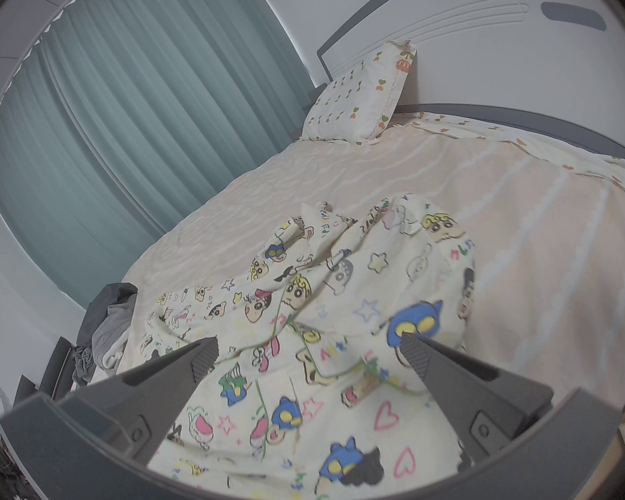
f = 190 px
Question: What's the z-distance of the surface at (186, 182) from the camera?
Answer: 127.8 cm

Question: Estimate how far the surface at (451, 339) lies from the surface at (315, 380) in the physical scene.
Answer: 12.4 cm

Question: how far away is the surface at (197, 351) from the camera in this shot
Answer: 6.9 cm

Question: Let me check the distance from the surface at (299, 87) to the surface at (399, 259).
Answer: 162.0 cm

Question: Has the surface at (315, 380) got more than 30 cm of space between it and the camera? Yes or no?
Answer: no

